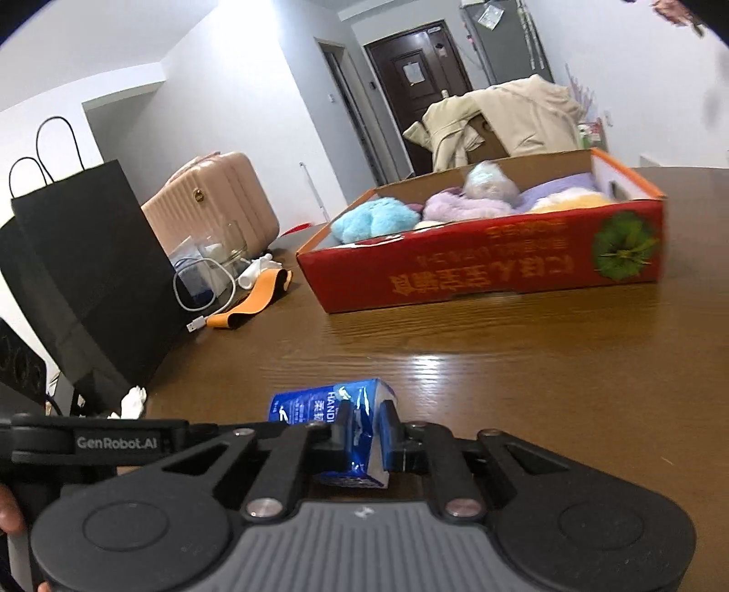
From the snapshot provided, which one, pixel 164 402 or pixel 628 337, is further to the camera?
pixel 164 402

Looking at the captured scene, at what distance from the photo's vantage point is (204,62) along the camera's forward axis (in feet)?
6.848

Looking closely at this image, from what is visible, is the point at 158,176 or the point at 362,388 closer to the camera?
the point at 362,388

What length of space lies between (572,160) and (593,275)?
22.4 centimetres

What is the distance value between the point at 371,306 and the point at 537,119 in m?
0.903

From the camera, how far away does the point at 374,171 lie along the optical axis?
3382mm

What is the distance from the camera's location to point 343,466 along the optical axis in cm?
9.4

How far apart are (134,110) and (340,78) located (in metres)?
2.376

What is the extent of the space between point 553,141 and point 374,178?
277.6 cm

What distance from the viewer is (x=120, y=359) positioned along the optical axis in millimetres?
353

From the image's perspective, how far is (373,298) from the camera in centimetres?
30.7

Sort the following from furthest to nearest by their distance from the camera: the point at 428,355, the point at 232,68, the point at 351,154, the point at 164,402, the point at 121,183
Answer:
the point at 351,154 > the point at 232,68 > the point at 121,183 > the point at 164,402 > the point at 428,355

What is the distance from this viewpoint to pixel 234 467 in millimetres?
71

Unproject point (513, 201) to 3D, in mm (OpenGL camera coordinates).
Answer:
(168, 147, -343)

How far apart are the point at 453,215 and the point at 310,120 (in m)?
2.588

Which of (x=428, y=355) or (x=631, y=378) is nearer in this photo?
(x=631, y=378)

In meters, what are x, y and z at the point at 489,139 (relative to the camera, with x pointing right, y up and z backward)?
(0.381, 0.590, -0.884)

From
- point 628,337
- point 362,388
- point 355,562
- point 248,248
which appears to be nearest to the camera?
point 355,562

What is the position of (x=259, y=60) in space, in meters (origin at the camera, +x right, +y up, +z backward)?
(-0.883, 2.212, -2.026)

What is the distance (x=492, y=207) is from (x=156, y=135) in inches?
153.95

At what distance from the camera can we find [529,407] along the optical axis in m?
0.168

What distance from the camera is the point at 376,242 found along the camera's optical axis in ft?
0.882

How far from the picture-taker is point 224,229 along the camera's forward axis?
55.6 centimetres
